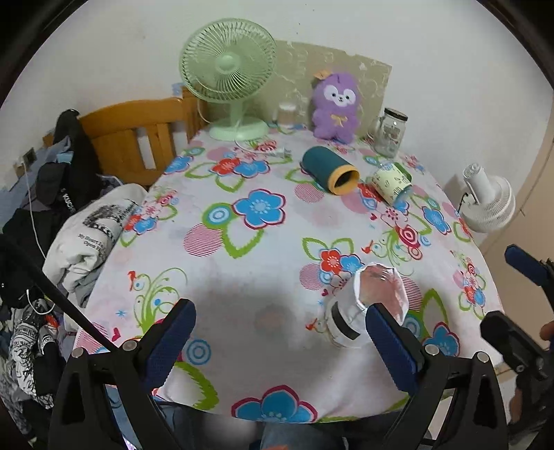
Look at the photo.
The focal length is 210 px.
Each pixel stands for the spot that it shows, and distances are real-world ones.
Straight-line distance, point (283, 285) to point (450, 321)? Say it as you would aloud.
twenty-six centimetres
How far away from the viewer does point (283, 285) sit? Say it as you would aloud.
twenty-five centimetres
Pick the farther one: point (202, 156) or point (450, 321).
point (202, 156)
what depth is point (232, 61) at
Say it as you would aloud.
thirty-one centimetres
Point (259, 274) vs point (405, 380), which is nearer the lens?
point (405, 380)
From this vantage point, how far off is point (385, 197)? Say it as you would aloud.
thirty-six centimetres
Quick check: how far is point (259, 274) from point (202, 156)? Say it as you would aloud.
thirty-four centimetres
